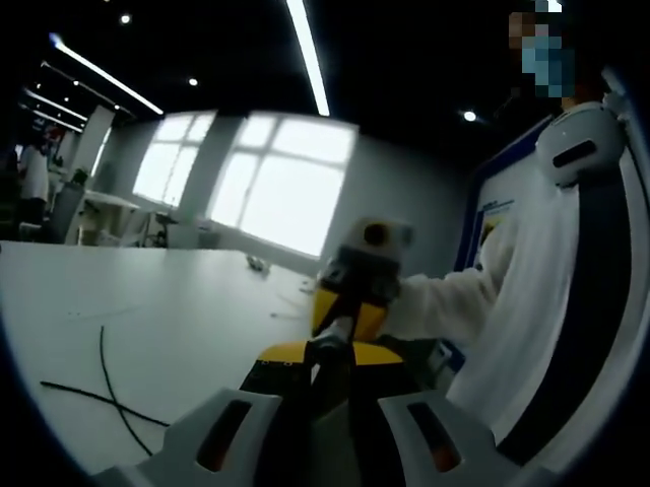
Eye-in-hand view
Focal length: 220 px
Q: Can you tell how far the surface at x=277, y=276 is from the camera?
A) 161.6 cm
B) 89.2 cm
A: A
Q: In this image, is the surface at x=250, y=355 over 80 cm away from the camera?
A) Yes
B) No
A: B
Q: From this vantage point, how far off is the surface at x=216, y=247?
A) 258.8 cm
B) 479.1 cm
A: A
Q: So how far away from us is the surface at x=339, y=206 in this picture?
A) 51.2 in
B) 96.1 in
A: B
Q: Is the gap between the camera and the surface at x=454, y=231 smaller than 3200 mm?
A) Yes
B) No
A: A
